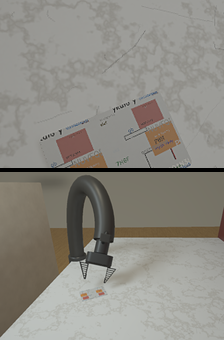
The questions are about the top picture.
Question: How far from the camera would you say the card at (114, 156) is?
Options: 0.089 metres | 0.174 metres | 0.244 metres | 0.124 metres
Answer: 0.174 metres

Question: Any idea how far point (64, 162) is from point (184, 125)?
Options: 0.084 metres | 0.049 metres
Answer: 0.084 metres

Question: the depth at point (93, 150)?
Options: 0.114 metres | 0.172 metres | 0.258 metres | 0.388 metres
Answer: 0.172 metres

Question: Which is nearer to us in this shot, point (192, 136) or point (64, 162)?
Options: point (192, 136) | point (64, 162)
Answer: point (64, 162)

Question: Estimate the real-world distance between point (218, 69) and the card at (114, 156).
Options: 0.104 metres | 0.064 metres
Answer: 0.104 metres

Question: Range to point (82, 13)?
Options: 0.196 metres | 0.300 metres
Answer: 0.196 metres

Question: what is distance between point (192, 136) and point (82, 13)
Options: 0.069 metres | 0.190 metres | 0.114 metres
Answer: 0.114 metres

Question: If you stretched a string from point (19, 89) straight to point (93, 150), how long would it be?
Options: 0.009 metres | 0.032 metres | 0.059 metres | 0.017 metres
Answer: 0.059 metres

